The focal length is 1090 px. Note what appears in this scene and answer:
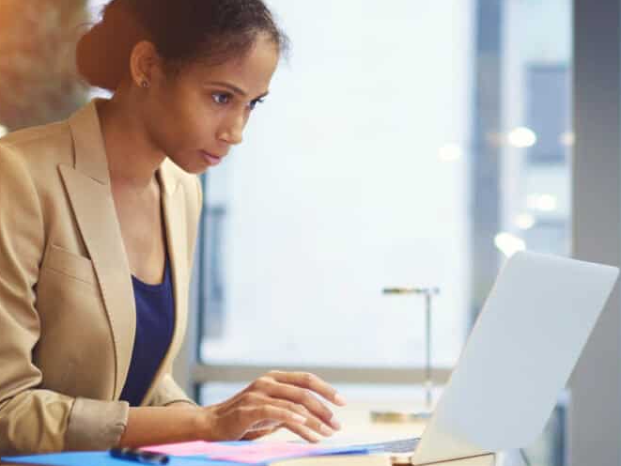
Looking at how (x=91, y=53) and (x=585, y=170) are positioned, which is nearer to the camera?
(x=91, y=53)

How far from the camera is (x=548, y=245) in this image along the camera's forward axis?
4242 millimetres

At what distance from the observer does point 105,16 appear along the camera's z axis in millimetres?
1891

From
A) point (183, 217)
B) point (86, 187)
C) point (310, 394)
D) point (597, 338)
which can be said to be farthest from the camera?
point (597, 338)

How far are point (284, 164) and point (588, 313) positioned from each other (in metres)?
2.96

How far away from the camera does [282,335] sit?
4335 mm

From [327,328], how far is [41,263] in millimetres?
2811

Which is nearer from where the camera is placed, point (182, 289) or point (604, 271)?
point (604, 271)

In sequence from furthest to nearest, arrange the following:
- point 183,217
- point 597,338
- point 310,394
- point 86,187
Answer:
1. point 597,338
2. point 183,217
3. point 86,187
4. point 310,394

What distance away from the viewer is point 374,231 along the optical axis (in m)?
4.33

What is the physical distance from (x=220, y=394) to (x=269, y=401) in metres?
3.02

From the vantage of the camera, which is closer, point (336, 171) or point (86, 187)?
point (86, 187)

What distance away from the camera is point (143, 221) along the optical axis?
1.84 metres

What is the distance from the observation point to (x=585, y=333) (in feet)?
4.91

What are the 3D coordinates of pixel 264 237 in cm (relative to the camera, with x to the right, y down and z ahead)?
(-18, 2, 437)

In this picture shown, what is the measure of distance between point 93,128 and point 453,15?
2864mm

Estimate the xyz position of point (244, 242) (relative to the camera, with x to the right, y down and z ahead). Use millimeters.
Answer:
(-264, 39, 4377)

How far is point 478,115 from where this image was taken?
4.27 meters

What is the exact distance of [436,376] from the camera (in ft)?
13.5

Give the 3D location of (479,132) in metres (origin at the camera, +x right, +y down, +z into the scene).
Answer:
(0.66, -0.39, 4.26)

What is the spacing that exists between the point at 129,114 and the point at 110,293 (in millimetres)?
341

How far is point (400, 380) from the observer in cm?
423

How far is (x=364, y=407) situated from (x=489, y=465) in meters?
1.44
